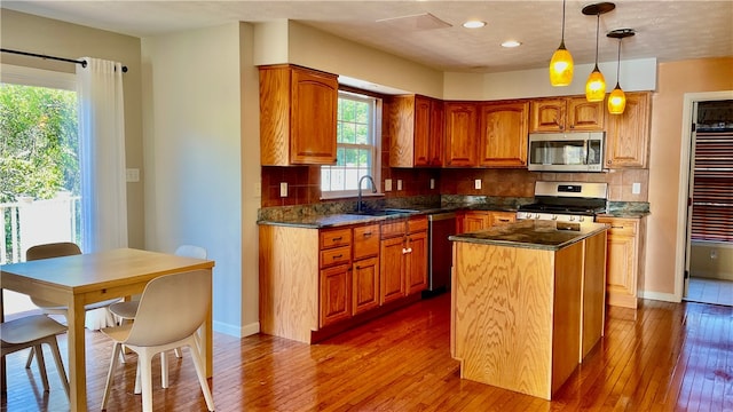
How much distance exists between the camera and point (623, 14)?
3660 millimetres

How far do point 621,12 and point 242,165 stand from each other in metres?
2.88

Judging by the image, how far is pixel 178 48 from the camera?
432cm

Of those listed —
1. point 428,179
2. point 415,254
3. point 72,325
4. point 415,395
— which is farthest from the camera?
point 428,179

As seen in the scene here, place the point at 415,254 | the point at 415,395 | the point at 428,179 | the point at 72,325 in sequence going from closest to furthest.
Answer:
1. the point at 72,325
2. the point at 415,395
3. the point at 415,254
4. the point at 428,179

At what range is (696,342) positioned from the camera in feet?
13.2

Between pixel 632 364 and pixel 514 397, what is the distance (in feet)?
3.50

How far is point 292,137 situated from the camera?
402 centimetres

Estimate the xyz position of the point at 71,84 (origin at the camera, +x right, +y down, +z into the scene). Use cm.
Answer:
(-230, -95, 413)

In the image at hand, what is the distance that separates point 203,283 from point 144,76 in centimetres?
262

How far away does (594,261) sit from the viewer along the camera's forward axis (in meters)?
3.84

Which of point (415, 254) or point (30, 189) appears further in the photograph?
point (415, 254)

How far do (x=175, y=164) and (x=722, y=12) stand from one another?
4186mm

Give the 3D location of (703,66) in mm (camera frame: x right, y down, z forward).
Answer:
(3253, -1342, 5121)

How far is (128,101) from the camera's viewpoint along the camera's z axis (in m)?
4.50

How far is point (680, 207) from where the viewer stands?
17.3 ft

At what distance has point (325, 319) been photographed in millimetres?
3971

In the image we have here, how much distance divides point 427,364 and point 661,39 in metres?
3.24

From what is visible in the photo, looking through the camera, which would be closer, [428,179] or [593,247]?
[593,247]

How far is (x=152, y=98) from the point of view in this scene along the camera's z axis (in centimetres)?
454

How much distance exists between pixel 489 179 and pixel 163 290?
4651 mm

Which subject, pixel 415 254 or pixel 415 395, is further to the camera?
pixel 415 254

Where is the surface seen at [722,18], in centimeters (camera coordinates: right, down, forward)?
(251, -132, 375)
